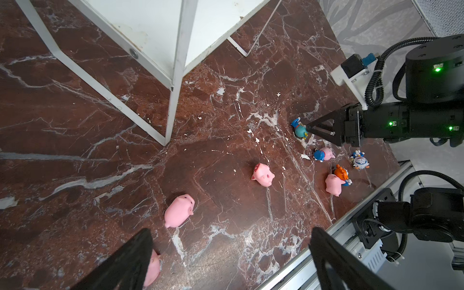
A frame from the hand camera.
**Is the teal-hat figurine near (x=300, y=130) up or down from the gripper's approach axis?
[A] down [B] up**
[A]

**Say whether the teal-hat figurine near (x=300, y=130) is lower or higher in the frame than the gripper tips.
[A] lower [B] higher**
[B]

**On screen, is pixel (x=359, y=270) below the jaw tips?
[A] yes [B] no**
[A]

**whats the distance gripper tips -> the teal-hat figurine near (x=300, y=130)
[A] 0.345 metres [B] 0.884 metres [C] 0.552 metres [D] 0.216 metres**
[A]

